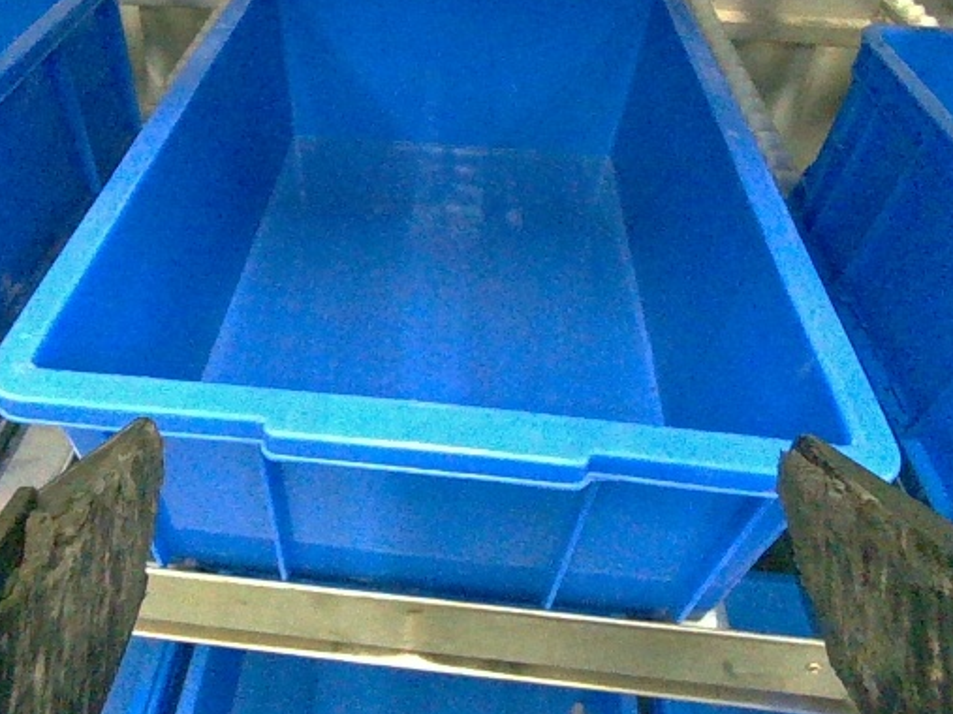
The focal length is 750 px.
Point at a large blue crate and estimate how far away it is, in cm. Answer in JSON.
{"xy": [444, 273], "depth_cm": 59.8}
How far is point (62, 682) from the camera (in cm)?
7.8
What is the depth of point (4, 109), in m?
0.490
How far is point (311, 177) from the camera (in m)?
0.699
